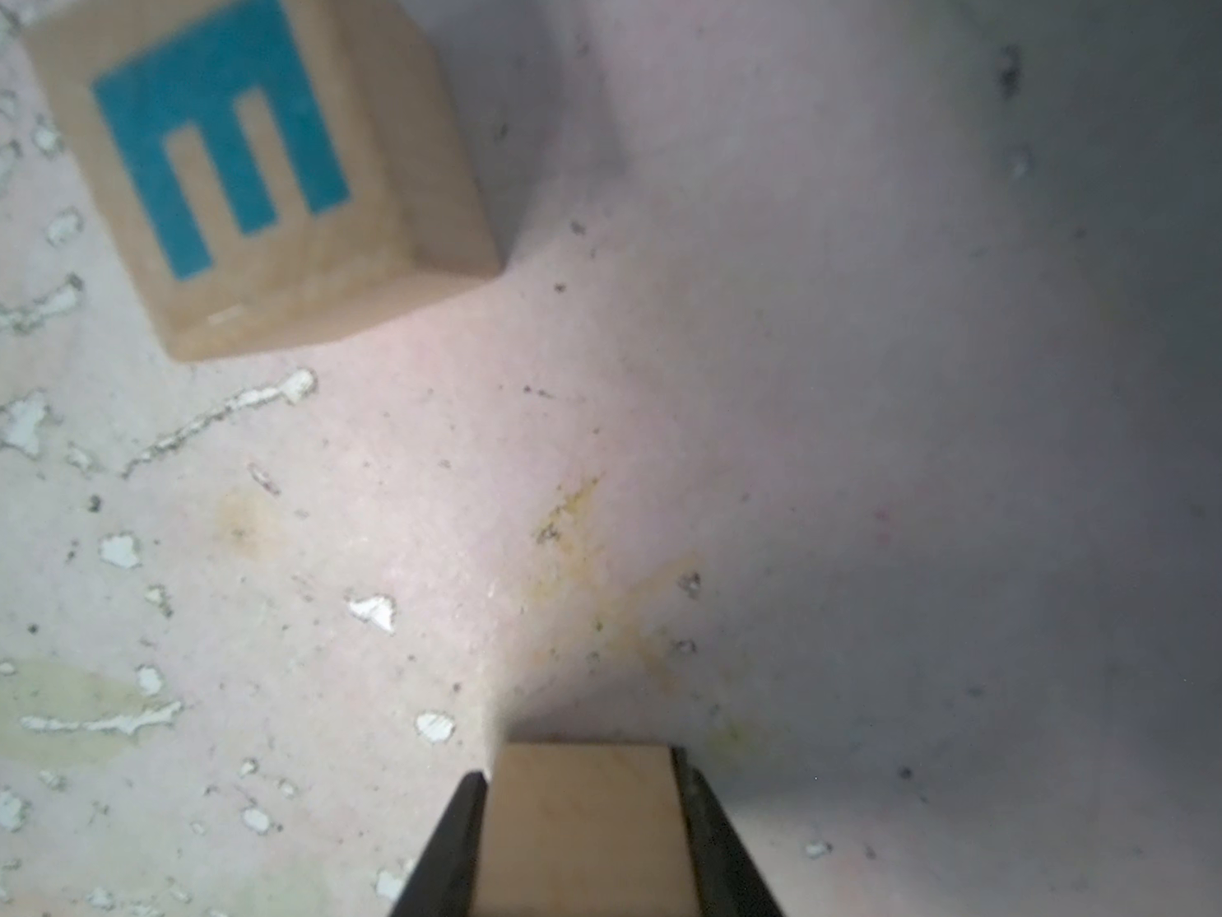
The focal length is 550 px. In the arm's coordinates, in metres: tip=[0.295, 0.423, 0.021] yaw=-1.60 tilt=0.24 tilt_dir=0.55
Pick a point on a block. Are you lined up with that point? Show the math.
Block: pixel (585, 879)
Going straight down, the gripper lands at: (594, 774)
Gap right in the image ~ 0.001 m
Gap up in the image ~ 0.007 m (measured parallel to the ground, though from here the point appears below the landing spot)
Image right, in the arm's axes = (cos(yaw), sin(yaw)) = (cos(-1.60), sin(-1.60)) = (-0.029, -1.000)
Image up, in the arm's axes = (-sin(yaw), cos(yaw)) = (1.000, -0.029)
Move = gap right * image right + gap up * image up = 0.001 * (-0.029, -1.000) + 0.007 * (1.000, -0.029) = (0.007, -0.001) m
New position = tip + move = (0.295, 0.423) + (0.007, -0.001) = (0.302, 0.422) m
Distance to move = sqrt(0.007**2 + (-0.001)**2) = 0.007 m
Lined up (within 0.02 m)? 0.007 < 0.02, so yes
